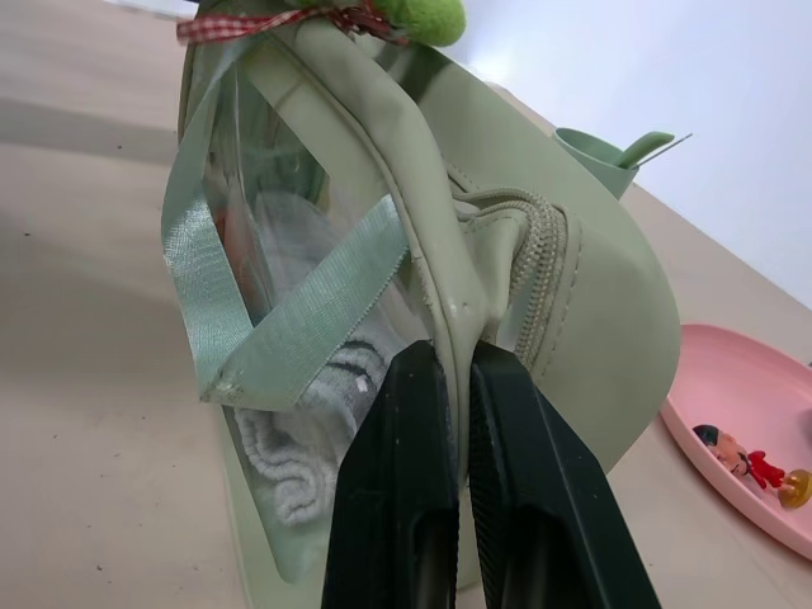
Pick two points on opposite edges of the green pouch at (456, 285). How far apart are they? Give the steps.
Real size ≈ 12.4 cm
Endpoints: (191, 349), (644, 240)
Size in the image = √((644 - 191)² + (349 - 240)²) = 466 px
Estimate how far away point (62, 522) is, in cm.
16.9
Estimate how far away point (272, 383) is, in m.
0.122
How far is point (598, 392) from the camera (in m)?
0.115
